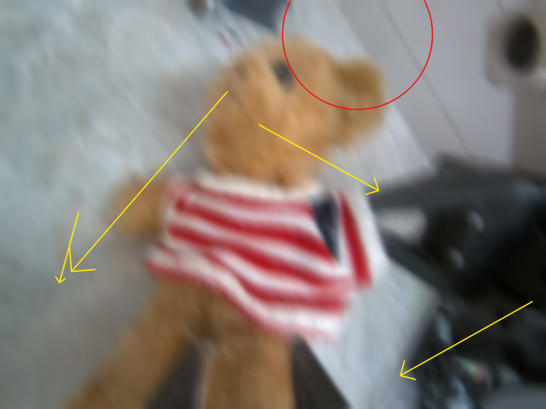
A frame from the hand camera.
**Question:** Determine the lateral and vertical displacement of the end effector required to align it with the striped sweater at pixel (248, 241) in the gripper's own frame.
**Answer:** Right by 0.1in, then up by 0.6in.

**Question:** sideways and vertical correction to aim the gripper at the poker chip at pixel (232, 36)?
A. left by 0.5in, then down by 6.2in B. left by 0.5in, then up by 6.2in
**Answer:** B.

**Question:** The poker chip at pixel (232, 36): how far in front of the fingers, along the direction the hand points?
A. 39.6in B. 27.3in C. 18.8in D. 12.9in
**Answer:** D.

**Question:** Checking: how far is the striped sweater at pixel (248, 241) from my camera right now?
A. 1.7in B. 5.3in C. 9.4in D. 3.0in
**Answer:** B.

